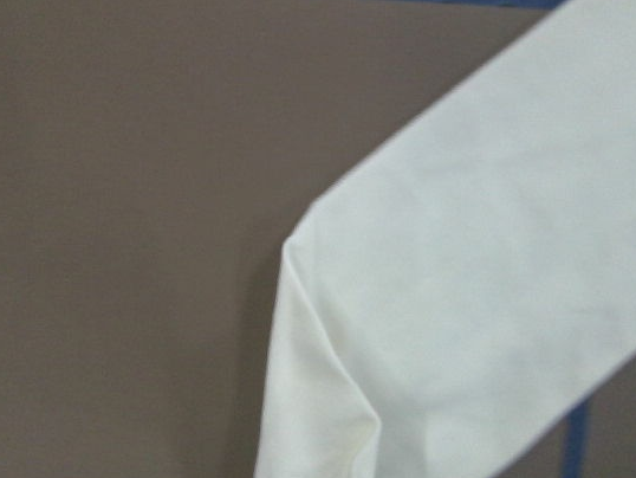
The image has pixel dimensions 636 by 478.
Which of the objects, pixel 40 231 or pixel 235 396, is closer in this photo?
pixel 40 231

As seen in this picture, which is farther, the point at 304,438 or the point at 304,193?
the point at 304,193

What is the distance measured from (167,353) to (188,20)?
12.0cm

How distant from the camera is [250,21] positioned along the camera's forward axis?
0.20 m

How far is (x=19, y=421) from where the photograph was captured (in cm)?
19.2

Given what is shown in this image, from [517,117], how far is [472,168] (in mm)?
30

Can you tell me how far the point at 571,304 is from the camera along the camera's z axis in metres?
0.23

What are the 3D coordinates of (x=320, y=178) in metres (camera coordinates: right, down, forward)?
(0.001, -0.024, 0.216)

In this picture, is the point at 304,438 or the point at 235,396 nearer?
the point at 304,438

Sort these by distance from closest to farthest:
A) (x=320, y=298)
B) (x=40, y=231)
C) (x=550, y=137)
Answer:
1. (x=40, y=231)
2. (x=320, y=298)
3. (x=550, y=137)

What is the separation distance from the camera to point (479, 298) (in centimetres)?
22.6

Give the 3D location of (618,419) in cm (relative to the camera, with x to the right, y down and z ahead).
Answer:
(14.0, 8.4, 25.7)

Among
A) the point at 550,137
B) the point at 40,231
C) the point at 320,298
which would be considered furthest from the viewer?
the point at 550,137

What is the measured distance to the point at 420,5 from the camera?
0.714 ft

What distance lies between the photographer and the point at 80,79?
0.18 meters

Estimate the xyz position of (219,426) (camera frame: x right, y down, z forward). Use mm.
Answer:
(-39, 74, 215)

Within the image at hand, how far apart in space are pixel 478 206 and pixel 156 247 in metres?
0.13

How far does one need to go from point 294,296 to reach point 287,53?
0.294 feet

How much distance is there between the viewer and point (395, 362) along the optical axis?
0.707 ft

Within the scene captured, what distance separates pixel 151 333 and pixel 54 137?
76 millimetres

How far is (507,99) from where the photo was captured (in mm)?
230

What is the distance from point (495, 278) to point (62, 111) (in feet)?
0.57

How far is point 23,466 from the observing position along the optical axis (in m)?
0.19
